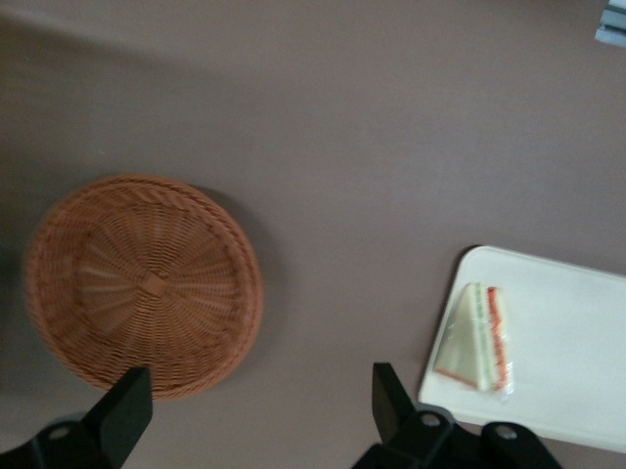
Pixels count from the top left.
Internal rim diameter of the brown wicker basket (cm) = 27.2
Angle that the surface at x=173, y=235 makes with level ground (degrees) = 1
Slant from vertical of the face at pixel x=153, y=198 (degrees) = 32
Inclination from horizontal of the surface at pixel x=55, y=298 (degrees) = 58
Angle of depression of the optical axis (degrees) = 81
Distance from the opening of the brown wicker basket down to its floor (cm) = 4.7
